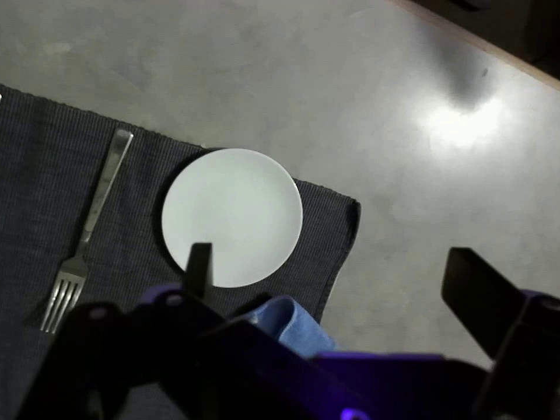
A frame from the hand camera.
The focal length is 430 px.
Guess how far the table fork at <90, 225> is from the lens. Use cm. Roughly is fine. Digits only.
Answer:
39
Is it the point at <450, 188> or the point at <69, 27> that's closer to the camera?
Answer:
point at <69, 27>
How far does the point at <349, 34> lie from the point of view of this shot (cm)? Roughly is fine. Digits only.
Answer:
43
